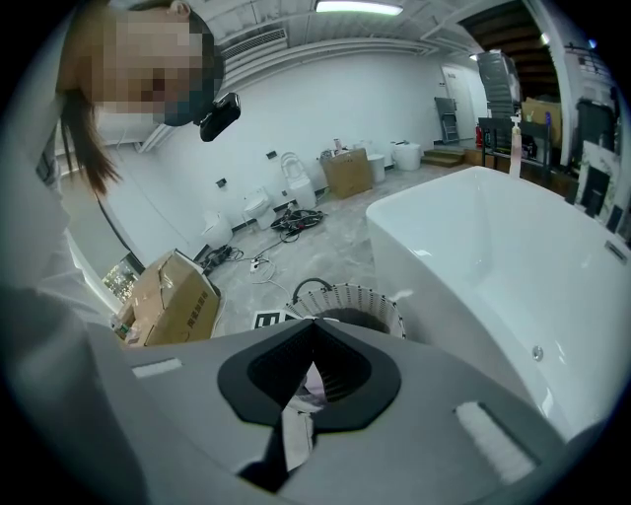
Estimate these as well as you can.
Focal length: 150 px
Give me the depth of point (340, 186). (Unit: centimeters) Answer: About 213.5 cm from the camera.
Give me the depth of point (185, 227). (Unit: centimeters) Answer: About 243.0 cm.
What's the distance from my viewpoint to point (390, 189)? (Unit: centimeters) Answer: It's about 195.5 cm away.
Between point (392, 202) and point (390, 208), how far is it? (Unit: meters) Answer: Close to 0.045 m.
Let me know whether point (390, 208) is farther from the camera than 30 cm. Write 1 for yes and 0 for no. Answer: 1
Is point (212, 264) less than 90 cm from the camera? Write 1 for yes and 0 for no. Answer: 0
